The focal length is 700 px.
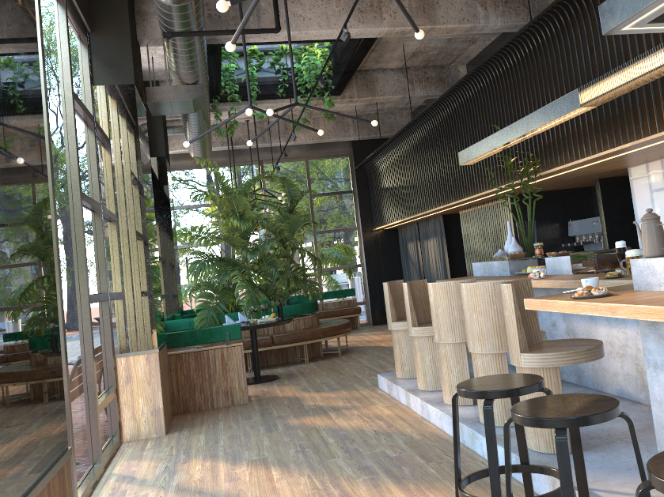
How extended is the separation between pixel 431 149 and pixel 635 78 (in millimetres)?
6361

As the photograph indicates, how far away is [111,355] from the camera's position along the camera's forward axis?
6510 millimetres

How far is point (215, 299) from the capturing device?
10704 millimetres

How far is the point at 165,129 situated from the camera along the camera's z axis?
11.3m

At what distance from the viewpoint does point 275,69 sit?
34.8 ft

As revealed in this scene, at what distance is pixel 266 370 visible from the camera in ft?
33.4

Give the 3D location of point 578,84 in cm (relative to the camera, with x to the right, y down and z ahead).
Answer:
(228, -152, 627)

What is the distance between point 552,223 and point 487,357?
16.7 ft

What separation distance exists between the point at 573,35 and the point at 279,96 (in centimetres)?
549

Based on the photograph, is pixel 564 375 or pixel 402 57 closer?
pixel 564 375

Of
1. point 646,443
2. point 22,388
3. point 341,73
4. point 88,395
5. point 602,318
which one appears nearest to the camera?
point 22,388

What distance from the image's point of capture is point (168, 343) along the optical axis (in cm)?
766

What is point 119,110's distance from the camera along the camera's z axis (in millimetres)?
6673

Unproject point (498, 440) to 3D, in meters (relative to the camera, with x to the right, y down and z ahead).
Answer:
(1.04, 1.19, 4.39)

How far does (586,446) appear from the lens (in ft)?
13.1

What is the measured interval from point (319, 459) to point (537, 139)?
4011mm

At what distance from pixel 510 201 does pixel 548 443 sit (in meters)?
5.68

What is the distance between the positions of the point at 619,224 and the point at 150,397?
5.62 m

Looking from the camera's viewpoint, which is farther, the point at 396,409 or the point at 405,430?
the point at 396,409

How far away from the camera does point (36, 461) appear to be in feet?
7.58

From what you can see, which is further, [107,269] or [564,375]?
[107,269]

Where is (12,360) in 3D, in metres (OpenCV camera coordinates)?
(-0.92, 0.32, 2.13)

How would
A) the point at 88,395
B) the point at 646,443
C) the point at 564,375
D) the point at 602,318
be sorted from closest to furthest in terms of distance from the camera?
the point at 646,443 < the point at 602,318 < the point at 88,395 < the point at 564,375
